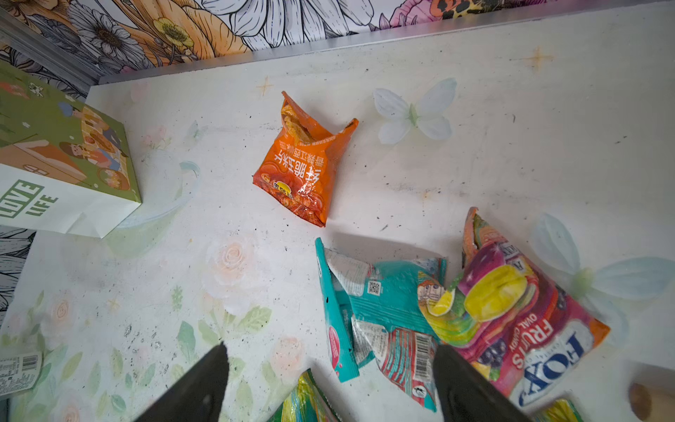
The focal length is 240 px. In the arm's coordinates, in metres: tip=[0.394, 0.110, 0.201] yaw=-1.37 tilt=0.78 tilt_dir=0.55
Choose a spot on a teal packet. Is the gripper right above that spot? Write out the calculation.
Teal packet: pixel (378, 327)
Spot straight below the gripper: (373, 320)
Gap right in the image ≈ 0.003 m
Gap up in the image ≈ -0.005 m
Image right, in the arm's axes = (cos(yaw), sin(yaw)) = (cos(-1.37), sin(-1.37)) = (0.199, -0.980)
Image up, in the arm's axes = (-sin(yaw), cos(yaw)) = (0.980, 0.199)
Move = gap right × image right + gap up × image up = 0.003 × (0.199, -0.980) + (-0.005) × (0.980, 0.199) = (-0.004, -0.004) m
Target = tip + move = (0.394, 0.110) + (-0.004, -0.004) = (0.390, 0.106) m
Length of the move = √((-0.004)² + (-0.004)²) = 0.006 m
Lined up (within 0.02 m)? 0.006 < 0.02, so yes
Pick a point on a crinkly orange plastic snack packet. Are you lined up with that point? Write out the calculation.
Crinkly orange plastic snack packet: pixel (296, 172)
Spot straight below the gripper: (373, 320)
Gap right in the image ≈ -0.086 m
Gap up in the image ≈ 0.152 m
Image right, in the arm's axes = (cos(yaw), sin(yaw)) = (cos(-1.37), sin(-1.37)) = (0.199, -0.980)
Image up, in the arm's axes = (-sin(yaw), cos(yaw)) = (0.980, 0.199)
Move = gap right × image right + gap up × image up = -0.086 × (0.199, -0.980) + 0.152 × (0.980, 0.199) = (0.132, 0.115) m
Target = tip + move = (0.394, 0.110) + (0.132, 0.115) = (0.526, 0.225) m
Length of the move = √(0.132² + 0.115²) = 0.175 m
Lined up (within 0.02 m)? 0.175 ≥ 0.02, so no
